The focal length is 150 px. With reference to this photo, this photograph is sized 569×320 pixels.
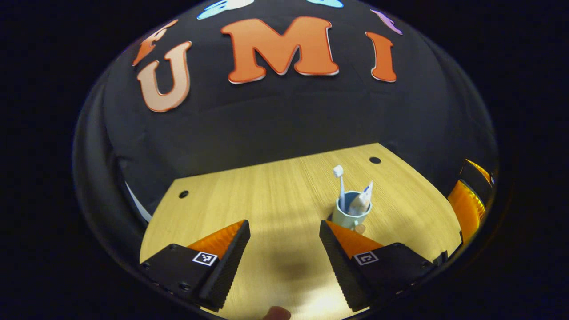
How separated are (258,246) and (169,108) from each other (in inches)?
19.76

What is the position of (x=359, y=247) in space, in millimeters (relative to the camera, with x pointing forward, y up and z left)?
(74, -68, -54)

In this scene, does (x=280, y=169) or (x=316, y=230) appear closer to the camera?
(x=316, y=230)

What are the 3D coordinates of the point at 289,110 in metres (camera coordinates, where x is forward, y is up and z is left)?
(0.364, 0.166, -0.016)

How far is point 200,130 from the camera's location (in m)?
0.37

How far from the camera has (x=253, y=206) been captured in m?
0.38

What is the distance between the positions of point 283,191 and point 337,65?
449mm

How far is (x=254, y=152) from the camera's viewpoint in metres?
0.45

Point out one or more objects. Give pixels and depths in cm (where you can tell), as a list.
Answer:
- white toothbrush [340, 182]
- toothpaste tube [362, 200]
- wooden desktop [249, 195]: 41.9 cm
- pale blue cup [351, 220]

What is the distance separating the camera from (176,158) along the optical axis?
42.1cm

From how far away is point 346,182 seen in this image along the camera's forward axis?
0.41m

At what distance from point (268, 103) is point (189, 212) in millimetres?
457

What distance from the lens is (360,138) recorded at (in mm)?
458

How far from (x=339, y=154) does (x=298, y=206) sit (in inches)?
11.82

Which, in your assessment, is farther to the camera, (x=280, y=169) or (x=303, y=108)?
(x=280, y=169)

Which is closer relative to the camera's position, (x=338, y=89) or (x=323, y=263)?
(x=323, y=263)

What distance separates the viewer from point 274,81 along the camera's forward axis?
0.31 metres

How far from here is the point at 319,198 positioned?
377 millimetres
